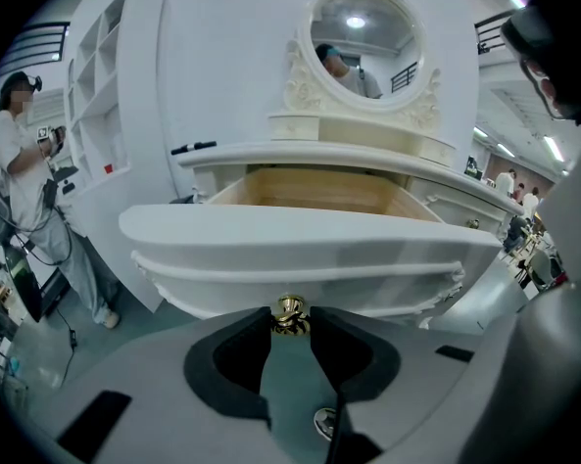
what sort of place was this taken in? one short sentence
It's a large indoor room with white furniture, a greenish floor and people around.
In this picture, how far from the camera is the small brass knob at <290, 313>?
9.4 cm.
Is the point at <304, 266> more than 20 cm from where the picture was taken? Answer yes or no.
No.
What is the true 3D distance from the point at <345, 201> to the small brass knob at <290, 313>?
30.1 cm.
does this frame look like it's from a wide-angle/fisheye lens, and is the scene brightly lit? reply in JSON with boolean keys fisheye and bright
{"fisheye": true, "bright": true}
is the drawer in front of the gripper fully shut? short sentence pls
No, it's pulled open.
Find the distance between the point at <369, 263> and the camera.
9.0 cm.
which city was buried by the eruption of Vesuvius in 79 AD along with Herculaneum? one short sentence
Pompeii was buried by that eruption.
